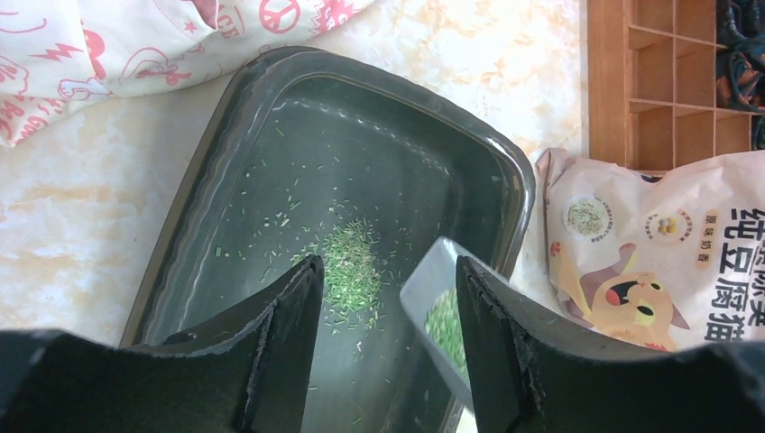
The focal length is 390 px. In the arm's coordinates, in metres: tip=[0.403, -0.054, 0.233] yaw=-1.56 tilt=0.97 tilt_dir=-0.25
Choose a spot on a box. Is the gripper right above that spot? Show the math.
Box: pixel (216, 135)
Spot straight below the gripper: (302, 250)
Error right in the image: about -0.068 m
Error up in the image: about 0.077 m
Image right, in the arm's axes = (cos(yaw), sin(yaw)) = (cos(-1.56), sin(-1.56)) = (0.011, -1.000)
Image up, in the arm's axes = (-sin(yaw), cos(yaw)) = (1.000, 0.011)
Move = error right * image right + error up * image up = -0.068 * (0.011, -1.000) + 0.077 * (1.000, 0.011) = (0.076, 0.069) m
New position = tip + move = (0.403, -0.054) + (0.076, 0.069) = (0.479, 0.015) m
Length of the move = sqrt(0.076^2 + 0.069^2) = 0.103 m
Lined up (within 0.02 m)? 0.103 >= 0.02, so no
